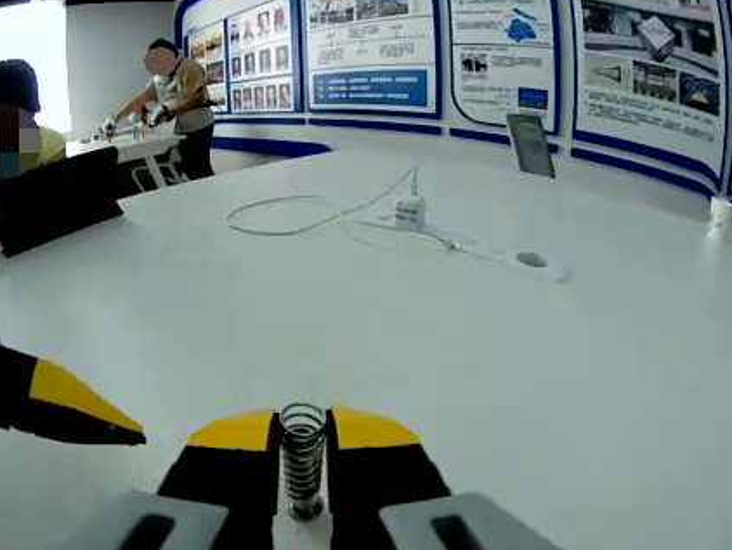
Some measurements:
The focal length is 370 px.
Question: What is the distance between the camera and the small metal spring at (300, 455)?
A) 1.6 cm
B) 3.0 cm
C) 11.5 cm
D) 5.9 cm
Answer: C)

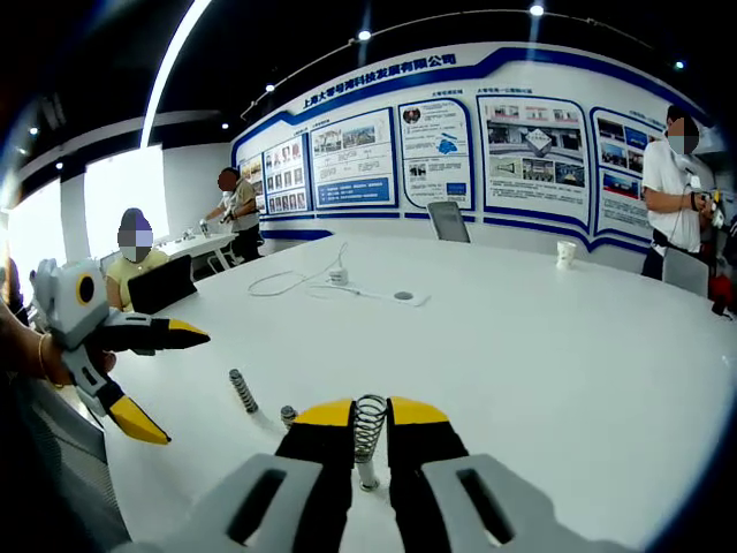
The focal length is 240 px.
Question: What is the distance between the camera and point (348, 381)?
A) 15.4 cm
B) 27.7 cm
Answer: B)

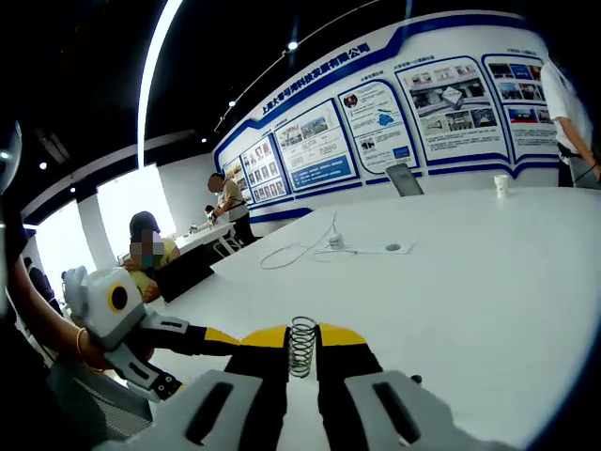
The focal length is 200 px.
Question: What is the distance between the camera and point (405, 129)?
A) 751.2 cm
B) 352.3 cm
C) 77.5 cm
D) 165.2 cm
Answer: D)

